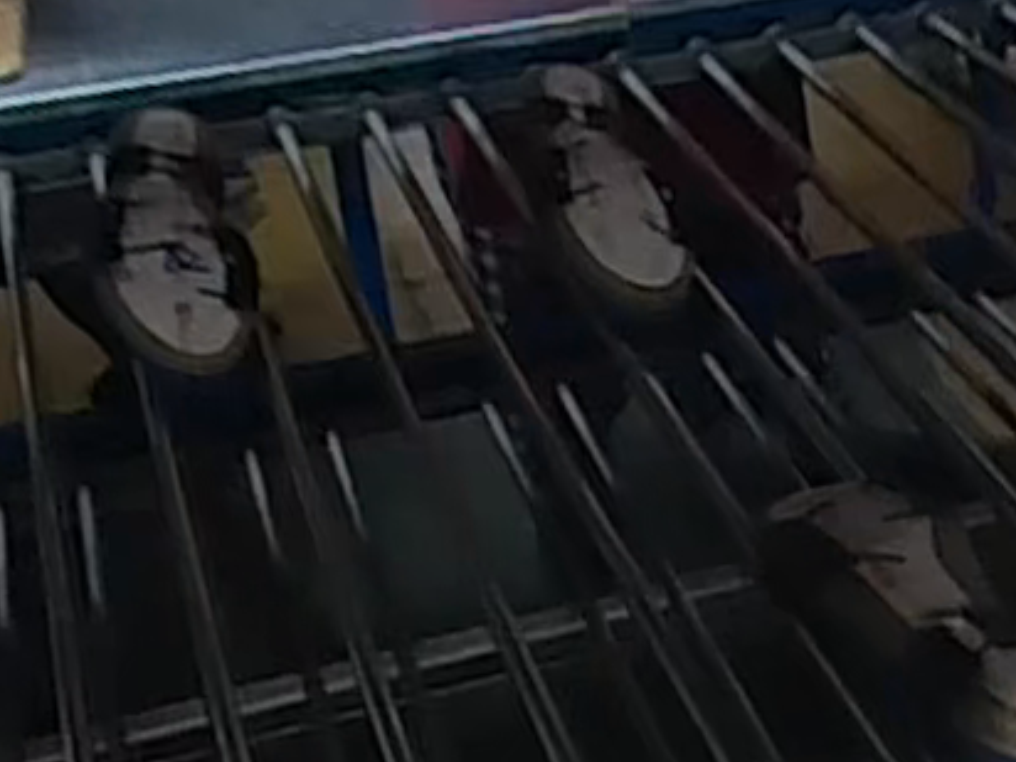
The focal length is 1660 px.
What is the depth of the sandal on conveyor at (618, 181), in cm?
103.0
